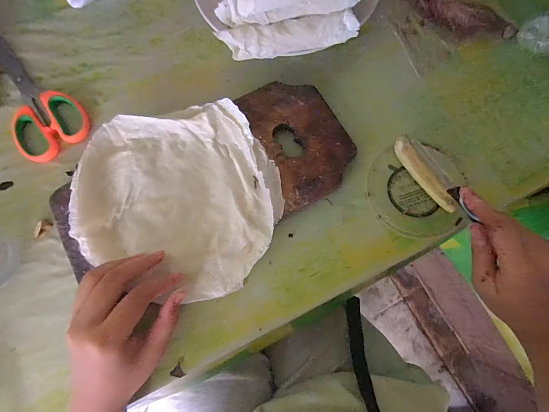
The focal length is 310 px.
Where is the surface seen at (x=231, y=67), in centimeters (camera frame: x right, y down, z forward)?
(-5.2, -16.5, 36.6)

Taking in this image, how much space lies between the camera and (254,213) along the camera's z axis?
30.1cm

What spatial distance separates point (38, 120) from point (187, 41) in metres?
0.19

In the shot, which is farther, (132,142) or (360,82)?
(360,82)

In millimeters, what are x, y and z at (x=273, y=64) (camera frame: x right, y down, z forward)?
(-1, -166, 362)

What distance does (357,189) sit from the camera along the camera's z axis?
1.055 feet

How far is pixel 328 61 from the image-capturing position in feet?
1.19

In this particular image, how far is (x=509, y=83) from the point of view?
0.35m

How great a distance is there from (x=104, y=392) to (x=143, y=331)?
0.05 metres

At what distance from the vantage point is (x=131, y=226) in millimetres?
301

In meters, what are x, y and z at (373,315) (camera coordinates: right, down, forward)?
(0.326, 0.363, 1.016)

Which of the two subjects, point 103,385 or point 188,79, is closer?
point 103,385

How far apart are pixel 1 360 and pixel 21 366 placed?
19 millimetres

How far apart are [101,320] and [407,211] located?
29.0cm

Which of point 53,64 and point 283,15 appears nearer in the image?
point 283,15

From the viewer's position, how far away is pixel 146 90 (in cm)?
35.9

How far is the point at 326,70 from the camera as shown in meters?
0.36

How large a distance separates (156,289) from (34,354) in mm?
147

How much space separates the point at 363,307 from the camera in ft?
3.35

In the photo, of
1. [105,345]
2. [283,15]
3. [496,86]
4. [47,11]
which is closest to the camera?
[105,345]

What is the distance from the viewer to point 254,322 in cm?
29.6

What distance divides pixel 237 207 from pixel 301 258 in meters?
0.08

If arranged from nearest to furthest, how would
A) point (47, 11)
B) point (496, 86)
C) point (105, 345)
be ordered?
1. point (105, 345)
2. point (496, 86)
3. point (47, 11)
